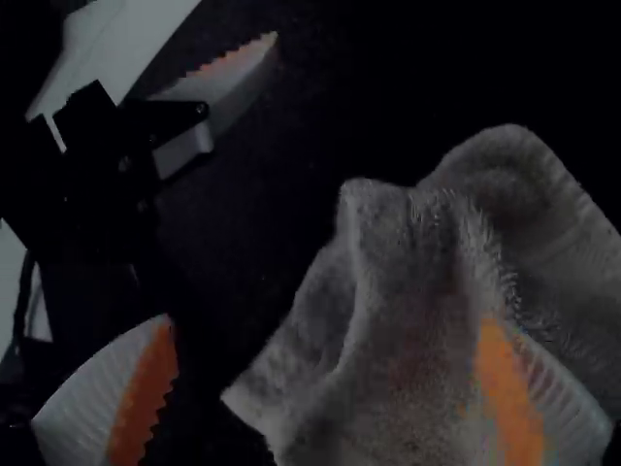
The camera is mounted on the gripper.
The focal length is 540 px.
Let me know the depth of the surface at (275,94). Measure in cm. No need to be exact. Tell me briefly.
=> The camera sees the surface at (275,94) at a depth of 29cm.
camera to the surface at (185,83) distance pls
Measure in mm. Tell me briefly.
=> Measured from the camera, the surface at (185,83) is 153mm away.
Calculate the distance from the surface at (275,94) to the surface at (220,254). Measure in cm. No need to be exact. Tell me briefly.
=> A string stretched from the surface at (275,94) to the surface at (220,254) would measure 9cm.
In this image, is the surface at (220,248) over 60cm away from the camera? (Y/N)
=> N
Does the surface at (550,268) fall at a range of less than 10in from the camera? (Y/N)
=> Y
